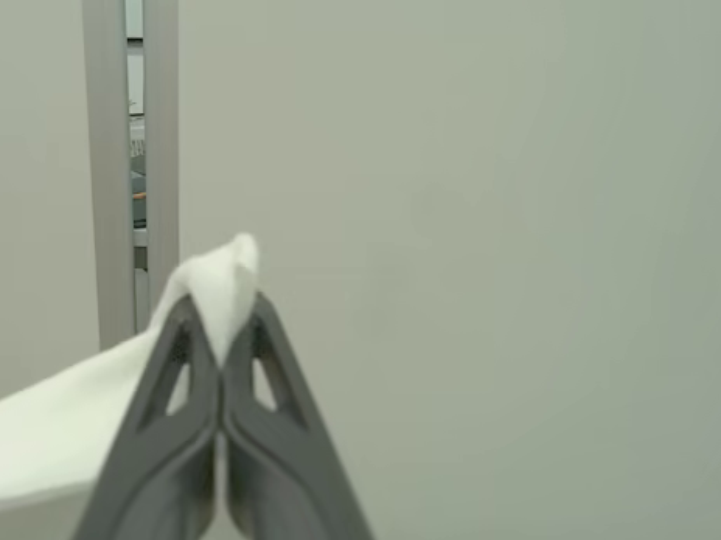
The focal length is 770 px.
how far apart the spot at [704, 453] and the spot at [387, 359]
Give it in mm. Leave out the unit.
336
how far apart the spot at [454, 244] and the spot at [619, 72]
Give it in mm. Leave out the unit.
213
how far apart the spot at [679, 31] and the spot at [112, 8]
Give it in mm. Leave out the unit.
515
